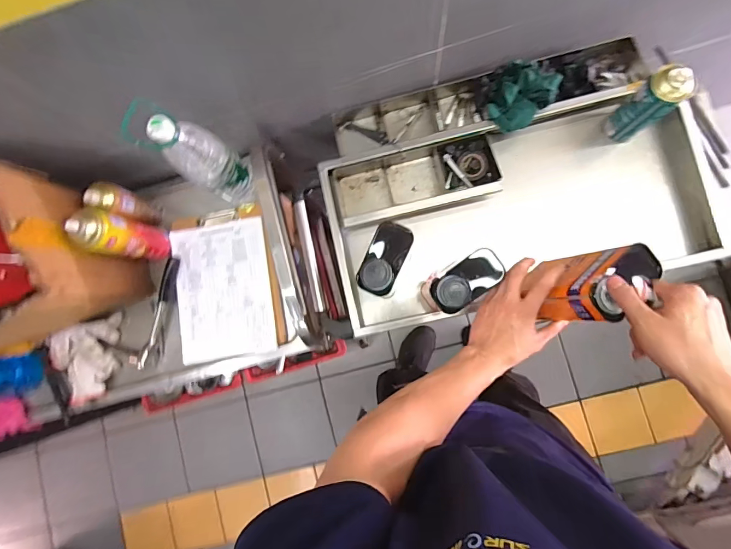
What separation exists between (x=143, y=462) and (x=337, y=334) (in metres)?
1.477

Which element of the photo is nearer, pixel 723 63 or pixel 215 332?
pixel 215 332

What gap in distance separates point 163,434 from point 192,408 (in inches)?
9.24

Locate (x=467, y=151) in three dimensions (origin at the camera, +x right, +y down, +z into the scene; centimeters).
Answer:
(20.3, -24.5, 79.1)

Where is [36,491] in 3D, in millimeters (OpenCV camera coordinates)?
(-1400, 923, 1691)

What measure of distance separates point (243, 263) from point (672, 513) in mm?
1392

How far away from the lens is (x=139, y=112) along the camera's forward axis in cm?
57.1

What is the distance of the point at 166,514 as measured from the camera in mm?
1588

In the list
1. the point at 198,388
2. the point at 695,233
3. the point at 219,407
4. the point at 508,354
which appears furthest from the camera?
the point at 219,407

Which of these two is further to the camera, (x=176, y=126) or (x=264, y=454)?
(x=264, y=454)

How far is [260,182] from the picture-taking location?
2.364 feet

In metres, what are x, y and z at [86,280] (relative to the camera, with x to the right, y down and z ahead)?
(-0.503, 0.010, 0.714)

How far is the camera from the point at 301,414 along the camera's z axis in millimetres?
1590

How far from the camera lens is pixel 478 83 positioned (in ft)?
2.622

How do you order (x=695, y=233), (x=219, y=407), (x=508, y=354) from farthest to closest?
1. (x=219, y=407)
2. (x=695, y=233)
3. (x=508, y=354)

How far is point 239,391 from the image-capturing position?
60.99 inches

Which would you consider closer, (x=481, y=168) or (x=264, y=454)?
(x=481, y=168)

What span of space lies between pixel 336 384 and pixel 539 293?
1.164 metres

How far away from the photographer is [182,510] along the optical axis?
5.215 feet

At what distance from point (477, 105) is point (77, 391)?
1048 millimetres

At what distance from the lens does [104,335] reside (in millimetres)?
879

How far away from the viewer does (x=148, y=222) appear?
34.14 inches

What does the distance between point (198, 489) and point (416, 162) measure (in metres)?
1.543
